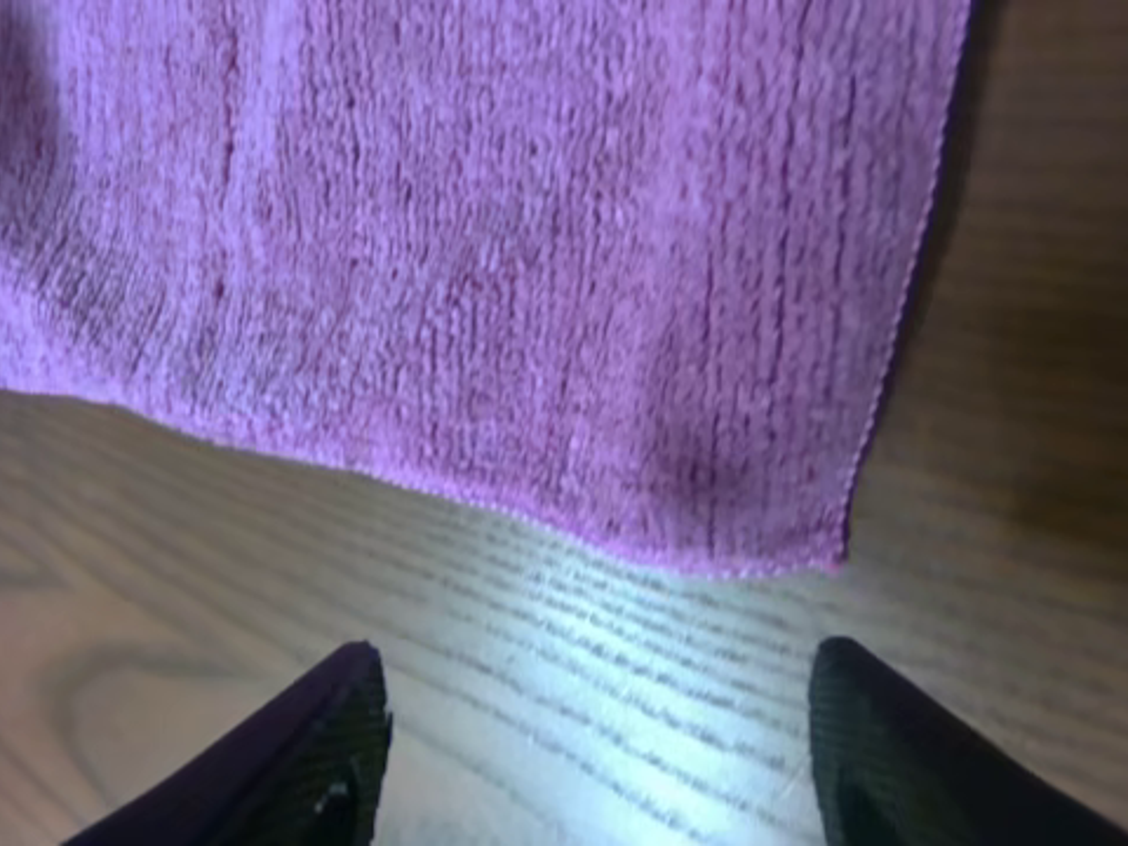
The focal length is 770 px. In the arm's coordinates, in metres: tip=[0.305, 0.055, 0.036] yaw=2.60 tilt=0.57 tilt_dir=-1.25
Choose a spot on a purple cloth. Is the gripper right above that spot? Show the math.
Purple cloth: pixel (478, 247)
Going straight down, the gripper lands at: (706, 596)
Offset right in the picture ≈ -0.048 m
Offset up in the picture ≈ 0.066 m
Picture right, in the arm's axes = (cos(yaw), sin(yaw)) = (cos(2.60), sin(2.60)) = (-0.857, 0.516)
Picture up, in the arm's axes = (-sin(yaw), cos(yaw)) = (-0.516, -0.857)
Move = offset right · picture right + offset up · picture up = -0.048 · (-0.857, 0.516) + 0.066 · (-0.516, -0.857) = (0.007, -0.081) m
New position = tip + move = (0.305, 0.055) + (0.007, -0.081) = (0.312, -0.026) m
Length of the move = √(0.007² + (-0.081)²) = 0.081 m
Lined up (within 0.02 m)? 0.081 ≥ 0.02, so no
